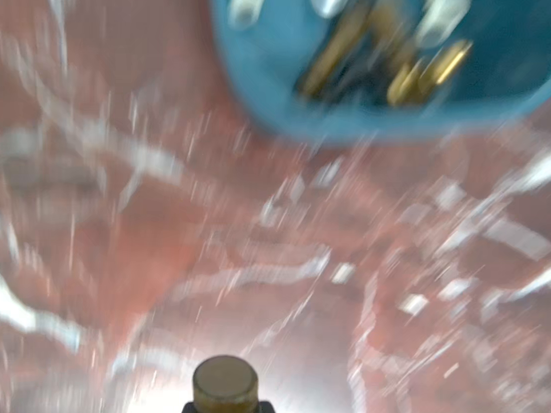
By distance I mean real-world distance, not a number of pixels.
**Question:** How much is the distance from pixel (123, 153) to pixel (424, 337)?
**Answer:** Approx. 21 centimetres.

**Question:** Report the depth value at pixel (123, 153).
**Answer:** Approx. 18 centimetres.

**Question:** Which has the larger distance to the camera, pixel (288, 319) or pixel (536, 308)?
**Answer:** Pixel (536, 308).

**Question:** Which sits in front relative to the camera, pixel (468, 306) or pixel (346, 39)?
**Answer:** Pixel (346, 39).

